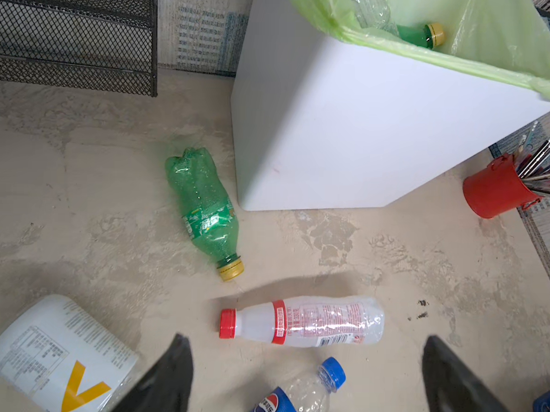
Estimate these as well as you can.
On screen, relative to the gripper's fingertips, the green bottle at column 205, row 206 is higher.
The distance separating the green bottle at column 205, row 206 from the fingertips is 12 inches.
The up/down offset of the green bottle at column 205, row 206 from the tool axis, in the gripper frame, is 4 inches down.
